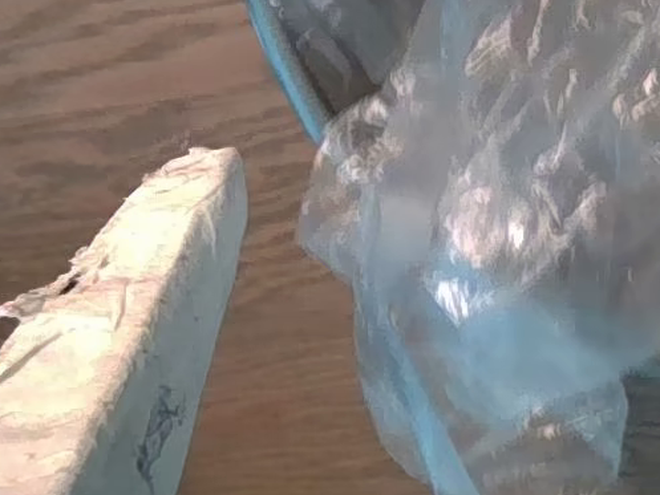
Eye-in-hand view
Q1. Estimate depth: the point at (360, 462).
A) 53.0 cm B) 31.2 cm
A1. A

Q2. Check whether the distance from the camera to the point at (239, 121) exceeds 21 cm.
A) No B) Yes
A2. B

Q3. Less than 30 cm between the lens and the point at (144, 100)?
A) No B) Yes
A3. A

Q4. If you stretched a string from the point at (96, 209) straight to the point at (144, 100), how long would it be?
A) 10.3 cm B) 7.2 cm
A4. B

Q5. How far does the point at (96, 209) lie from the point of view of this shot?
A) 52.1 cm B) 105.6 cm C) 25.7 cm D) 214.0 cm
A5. A

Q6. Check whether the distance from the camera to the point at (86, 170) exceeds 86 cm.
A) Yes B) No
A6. B

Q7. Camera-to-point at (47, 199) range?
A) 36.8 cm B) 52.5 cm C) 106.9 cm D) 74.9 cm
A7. B

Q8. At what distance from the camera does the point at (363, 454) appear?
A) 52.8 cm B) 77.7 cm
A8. A

